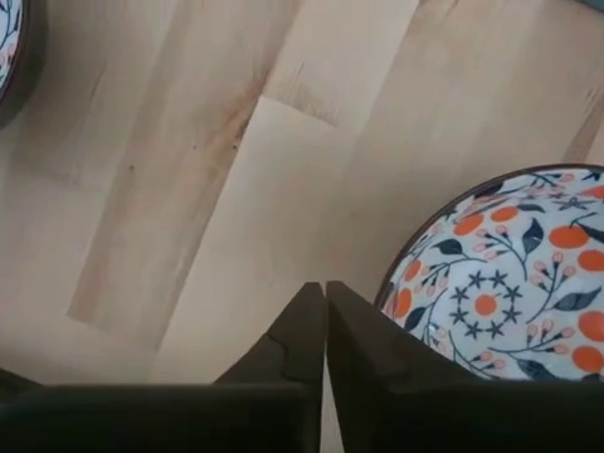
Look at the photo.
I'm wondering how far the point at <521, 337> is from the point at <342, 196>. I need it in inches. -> 3.9
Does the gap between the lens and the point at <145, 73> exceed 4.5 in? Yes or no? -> yes
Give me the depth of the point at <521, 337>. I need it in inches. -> 7.1
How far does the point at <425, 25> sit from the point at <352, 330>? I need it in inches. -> 5.8
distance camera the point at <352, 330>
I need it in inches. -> 3.0
